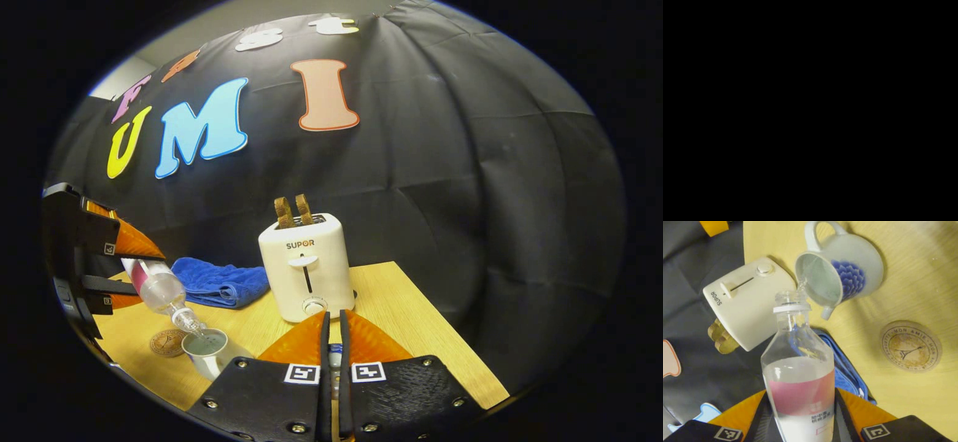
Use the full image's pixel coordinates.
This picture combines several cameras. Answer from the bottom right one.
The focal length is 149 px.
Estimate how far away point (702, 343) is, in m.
0.374
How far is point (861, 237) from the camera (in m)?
0.144
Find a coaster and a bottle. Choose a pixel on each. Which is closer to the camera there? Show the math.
Coaster: at (910, 345), depth ≈ 18.0 cm
Bottle: at (798, 377), depth ≈ 9.5 cm
Comparison: 9.5 < 18.0
Answer: bottle
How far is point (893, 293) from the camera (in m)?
0.166
